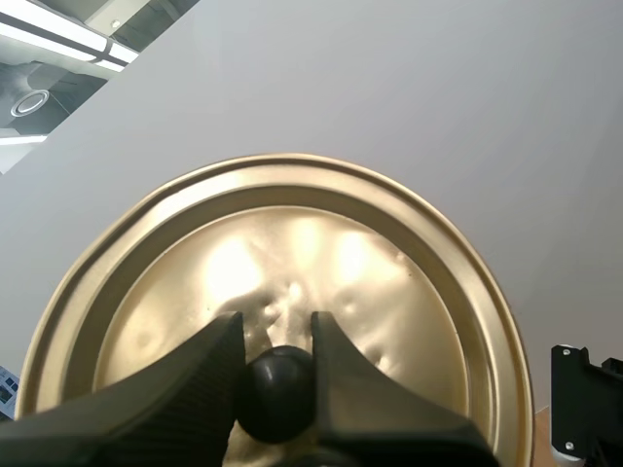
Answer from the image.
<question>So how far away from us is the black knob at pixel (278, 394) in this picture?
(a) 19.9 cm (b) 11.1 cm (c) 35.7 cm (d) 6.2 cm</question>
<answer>b</answer>
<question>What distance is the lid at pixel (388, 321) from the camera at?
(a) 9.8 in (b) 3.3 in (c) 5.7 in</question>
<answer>c</answer>
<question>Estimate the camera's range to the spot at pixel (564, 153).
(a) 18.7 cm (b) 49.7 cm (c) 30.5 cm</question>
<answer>b</answer>
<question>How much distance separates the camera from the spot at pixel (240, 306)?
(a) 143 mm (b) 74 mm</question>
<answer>a</answer>
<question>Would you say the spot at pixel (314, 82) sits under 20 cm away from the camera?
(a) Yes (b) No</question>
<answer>b</answer>
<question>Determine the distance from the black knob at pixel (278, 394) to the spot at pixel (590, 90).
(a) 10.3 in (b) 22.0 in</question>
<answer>b</answer>
